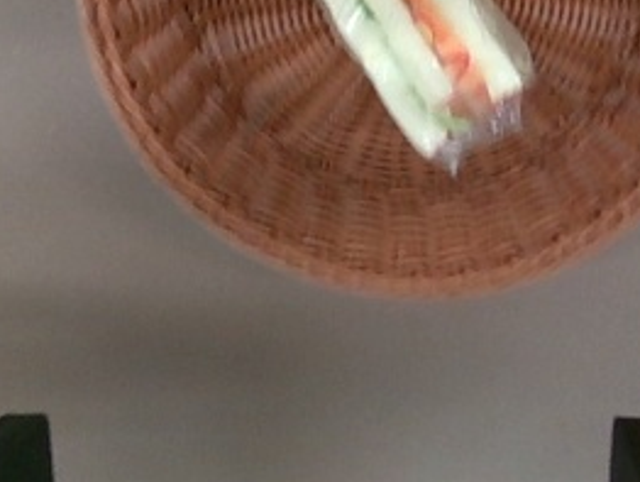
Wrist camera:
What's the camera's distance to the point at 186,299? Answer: 53.8 centimeters
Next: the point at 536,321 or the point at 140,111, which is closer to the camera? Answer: the point at 140,111
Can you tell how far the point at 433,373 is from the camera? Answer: 54.6 centimeters
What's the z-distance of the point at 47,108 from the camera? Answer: 49.4 centimeters
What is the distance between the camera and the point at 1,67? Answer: 48.6 centimeters
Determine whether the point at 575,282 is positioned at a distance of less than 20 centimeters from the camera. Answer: no
